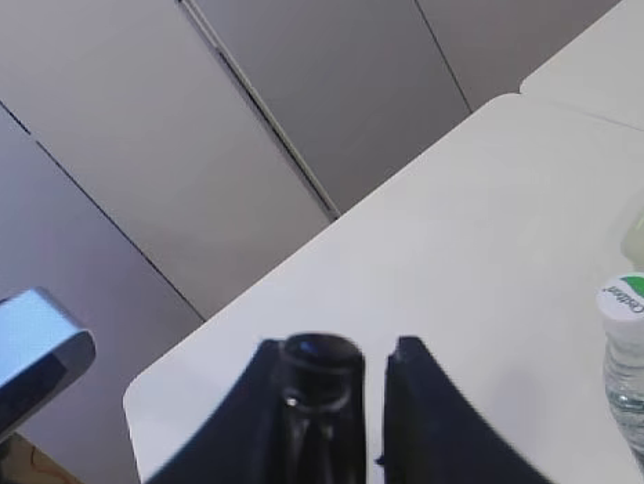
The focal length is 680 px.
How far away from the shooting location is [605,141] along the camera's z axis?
2.292 feet

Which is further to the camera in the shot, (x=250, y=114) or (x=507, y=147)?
(x=250, y=114)

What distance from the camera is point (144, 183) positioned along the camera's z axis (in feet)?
4.55

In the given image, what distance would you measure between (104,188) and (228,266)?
12.33 inches

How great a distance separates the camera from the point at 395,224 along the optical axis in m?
0.80

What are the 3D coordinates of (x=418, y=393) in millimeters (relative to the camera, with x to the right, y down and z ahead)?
(13, 21, 95)

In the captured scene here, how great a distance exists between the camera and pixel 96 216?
143.3cm

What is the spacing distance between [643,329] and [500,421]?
9.24 inches

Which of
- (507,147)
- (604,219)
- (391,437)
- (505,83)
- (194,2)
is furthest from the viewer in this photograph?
(505,83)

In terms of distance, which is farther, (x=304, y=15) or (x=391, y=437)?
(x=304, y=15)

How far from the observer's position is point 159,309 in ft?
5.11

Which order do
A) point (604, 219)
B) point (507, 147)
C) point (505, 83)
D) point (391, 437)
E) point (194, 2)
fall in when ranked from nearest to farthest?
1. point (391, 437)
2. point (604, 219)
3. point (507, 147)
4. point (194, 2)
5. point (505, 83)

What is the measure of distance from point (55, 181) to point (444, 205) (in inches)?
35.81

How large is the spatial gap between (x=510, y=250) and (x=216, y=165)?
0.84 meters

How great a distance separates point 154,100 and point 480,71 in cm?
74.6

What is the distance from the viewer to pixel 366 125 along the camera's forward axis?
1459mm

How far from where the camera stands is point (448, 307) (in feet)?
2.12

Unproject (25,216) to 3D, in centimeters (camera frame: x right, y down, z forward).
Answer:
(-58.8, -5.2, 137.3)

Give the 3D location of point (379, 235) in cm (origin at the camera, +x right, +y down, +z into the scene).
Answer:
(6.8, -0.7, 79.6)

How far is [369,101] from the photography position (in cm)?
144.4

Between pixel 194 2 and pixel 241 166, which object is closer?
pixel 194 2

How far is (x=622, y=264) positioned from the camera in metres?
0.57

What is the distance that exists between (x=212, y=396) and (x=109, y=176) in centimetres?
76.7
